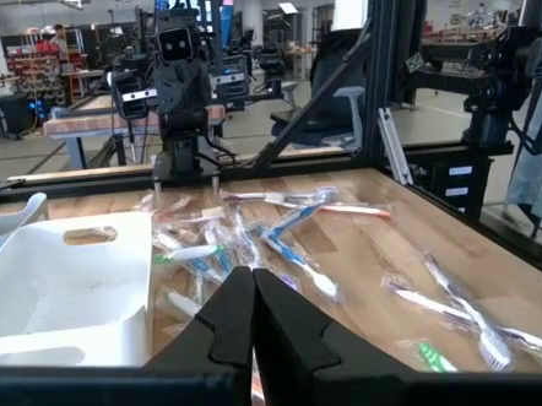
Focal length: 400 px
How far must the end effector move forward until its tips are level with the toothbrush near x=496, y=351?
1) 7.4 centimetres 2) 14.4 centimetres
2) 14.4 centimetres
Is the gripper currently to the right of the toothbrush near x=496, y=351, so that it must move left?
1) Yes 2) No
2) No
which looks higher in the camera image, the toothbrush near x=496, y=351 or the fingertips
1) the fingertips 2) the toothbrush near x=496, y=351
1) the fingertips
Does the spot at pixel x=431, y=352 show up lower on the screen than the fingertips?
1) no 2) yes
2) yes
